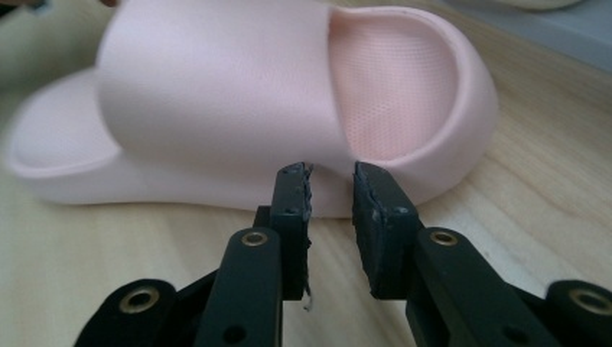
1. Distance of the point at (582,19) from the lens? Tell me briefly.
Roughly 0.140 metres.
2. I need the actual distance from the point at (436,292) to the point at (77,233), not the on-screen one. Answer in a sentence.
My estimate is 0.187 metres.
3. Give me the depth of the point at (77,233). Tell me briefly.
Approximately 0.171 metres.
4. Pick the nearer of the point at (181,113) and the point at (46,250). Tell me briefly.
The point at (181,113), it seems.
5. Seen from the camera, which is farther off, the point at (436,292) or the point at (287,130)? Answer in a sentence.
It would be the point at (287,130).
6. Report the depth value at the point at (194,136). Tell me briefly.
Depth: 0.096 metres.
